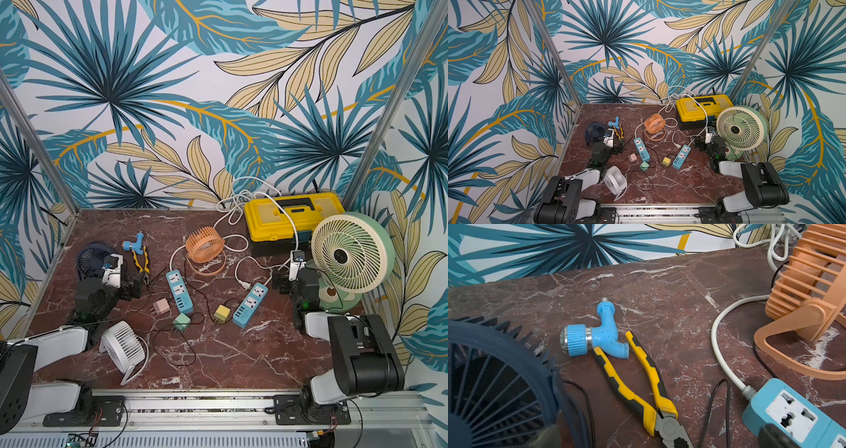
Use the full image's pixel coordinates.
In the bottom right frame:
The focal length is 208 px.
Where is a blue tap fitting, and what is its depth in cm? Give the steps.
Position in the image: (600, 336)
Endpoints: (562, 349), (617, 329)
Size in pixels = √((617 - 562)² + (349 - 329)²) = 59 px
Physical size ≈ 7.2 cm
Depth = focal length · physical size / size in pixels = 208 · 7.2 / 59 = 25.4 cm
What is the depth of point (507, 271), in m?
0.433
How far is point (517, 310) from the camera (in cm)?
34.7
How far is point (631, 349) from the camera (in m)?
0.283
